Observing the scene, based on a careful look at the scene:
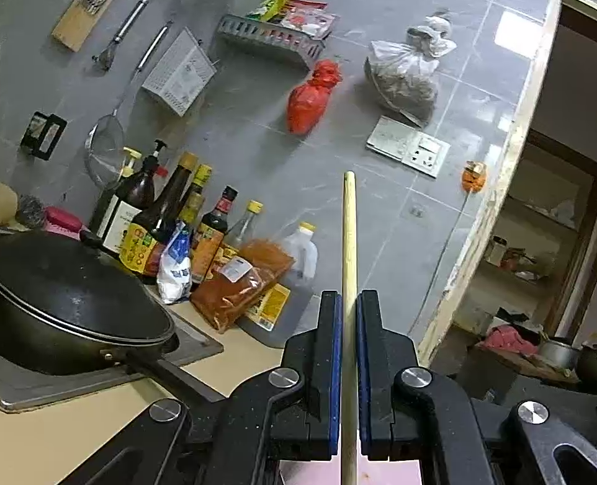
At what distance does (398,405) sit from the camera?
77 mm

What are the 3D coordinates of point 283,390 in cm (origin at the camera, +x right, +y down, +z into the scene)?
(-0.4, 3.1, 7.6)

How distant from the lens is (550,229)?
186.2 centimetres

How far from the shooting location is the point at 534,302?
1.854m

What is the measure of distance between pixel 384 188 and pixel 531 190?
1.630 metres

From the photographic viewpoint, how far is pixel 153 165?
738mm

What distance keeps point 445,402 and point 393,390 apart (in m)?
0.013

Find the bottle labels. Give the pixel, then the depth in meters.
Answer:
(138, 243), 0.673 meters

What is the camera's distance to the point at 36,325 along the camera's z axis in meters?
0.319

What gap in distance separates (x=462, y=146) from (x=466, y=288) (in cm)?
31.6

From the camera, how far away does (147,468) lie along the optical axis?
0.180ft

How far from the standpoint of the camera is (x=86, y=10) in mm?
497

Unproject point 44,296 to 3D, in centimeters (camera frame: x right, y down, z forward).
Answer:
(-28.1, 6.6, 35.0)

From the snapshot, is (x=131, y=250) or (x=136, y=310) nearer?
(x=136, y=310)

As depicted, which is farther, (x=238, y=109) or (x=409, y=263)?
(x=238, y=109)

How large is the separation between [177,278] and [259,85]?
1.712ft

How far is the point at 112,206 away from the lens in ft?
2.307

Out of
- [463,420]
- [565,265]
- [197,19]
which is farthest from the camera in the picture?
[565,265]

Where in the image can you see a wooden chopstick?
[349, 234]
